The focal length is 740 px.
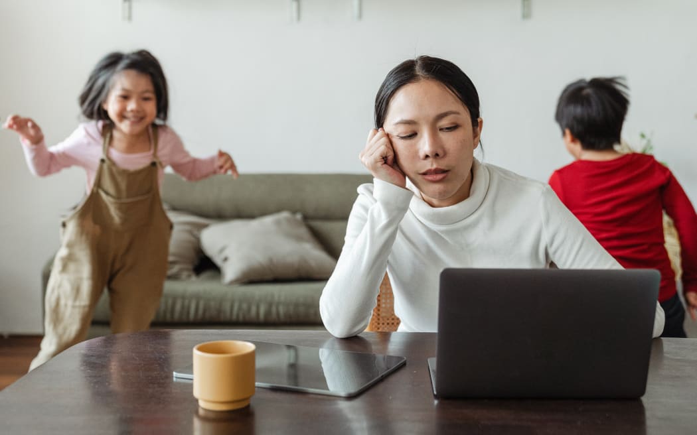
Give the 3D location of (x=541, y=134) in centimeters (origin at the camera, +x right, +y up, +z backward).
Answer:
(100, 43, -384)

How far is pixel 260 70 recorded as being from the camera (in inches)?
153

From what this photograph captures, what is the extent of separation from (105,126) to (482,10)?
2095mm

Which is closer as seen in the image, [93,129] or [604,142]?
[604,142]

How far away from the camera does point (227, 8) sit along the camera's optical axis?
3828 mm

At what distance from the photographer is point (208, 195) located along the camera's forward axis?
3627mm

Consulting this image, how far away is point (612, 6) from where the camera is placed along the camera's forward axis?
3.76 metres

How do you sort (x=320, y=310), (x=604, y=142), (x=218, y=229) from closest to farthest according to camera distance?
(x=320, y=310) → (x=604, y=142) → (x=218, y=229)

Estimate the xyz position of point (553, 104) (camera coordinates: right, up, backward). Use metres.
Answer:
(1.06, 0.58, -3.82)

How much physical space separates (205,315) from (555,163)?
1971mm

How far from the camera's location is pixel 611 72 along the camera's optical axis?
12.4ft

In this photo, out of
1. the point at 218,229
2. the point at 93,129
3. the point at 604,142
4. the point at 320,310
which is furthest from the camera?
the point at 218,229

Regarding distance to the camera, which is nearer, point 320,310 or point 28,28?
point 320,310

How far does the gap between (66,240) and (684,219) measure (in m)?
1.94

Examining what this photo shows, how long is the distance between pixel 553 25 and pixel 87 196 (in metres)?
2.50

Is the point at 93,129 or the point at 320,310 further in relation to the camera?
the point at 93,129

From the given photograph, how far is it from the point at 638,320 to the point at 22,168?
3.59 metres

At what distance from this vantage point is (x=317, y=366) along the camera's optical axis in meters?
1.07

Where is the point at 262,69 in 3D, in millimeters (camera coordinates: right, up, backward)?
(-450, 777, -3875)

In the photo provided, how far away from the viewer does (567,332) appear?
90cm

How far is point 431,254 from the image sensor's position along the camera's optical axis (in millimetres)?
1424

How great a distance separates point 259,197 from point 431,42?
120 cm

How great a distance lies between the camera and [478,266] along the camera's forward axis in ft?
4.62
